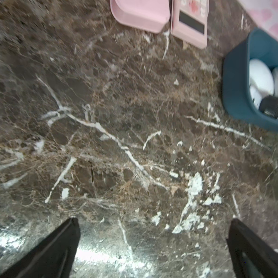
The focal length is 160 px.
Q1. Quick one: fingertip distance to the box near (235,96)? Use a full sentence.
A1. The Euclidean distance from the gripper fingertips to the box near (235,96) is 28.1cm.

